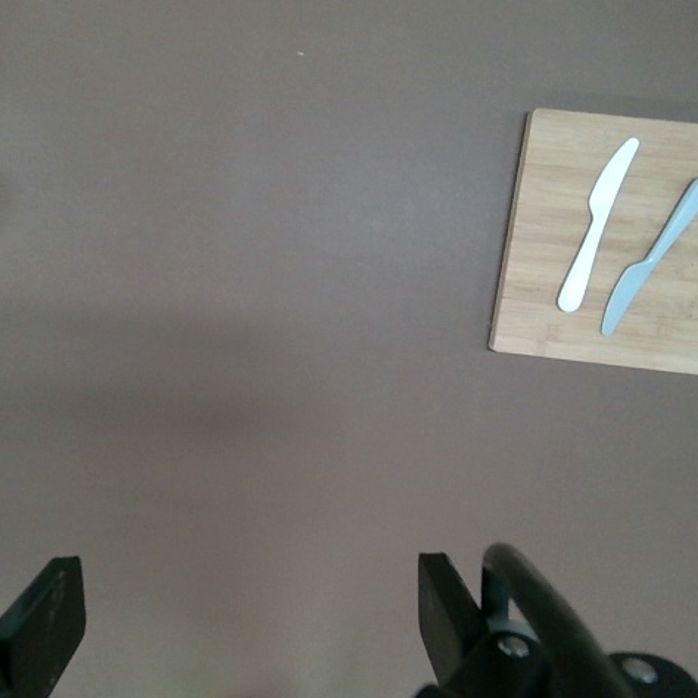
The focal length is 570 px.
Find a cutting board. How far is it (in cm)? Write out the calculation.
Location: (685, 324)
Edges: (622, 364), (646, 119)
Span in the image = √((646 − 622)² + (364 − 119)²) = 246 px
Actual span ≈ 23.8 cm
Depth = focal length × actual span / span in the image = 570 × 23.8 / 246 = 55.1 cm
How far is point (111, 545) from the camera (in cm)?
65.5
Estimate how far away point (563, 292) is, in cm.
56.7
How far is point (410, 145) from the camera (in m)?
0.57
